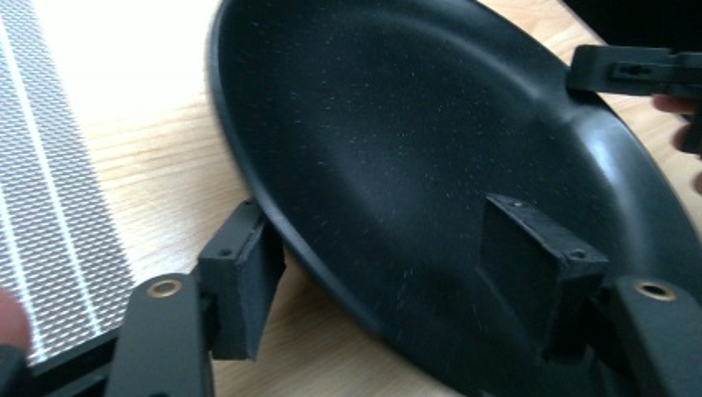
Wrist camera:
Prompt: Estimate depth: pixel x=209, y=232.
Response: I'd say 13.0 centimetres.

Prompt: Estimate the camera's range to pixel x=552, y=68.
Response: Maybe 20.6 centimetres.

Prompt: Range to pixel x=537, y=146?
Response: Approximately 19.0 centimetres.

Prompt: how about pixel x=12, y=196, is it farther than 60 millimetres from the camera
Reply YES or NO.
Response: YES

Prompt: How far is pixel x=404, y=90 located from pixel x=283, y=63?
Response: 6.2 centimetres

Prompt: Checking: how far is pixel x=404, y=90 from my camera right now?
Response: 17.2 centimetres from the camera.

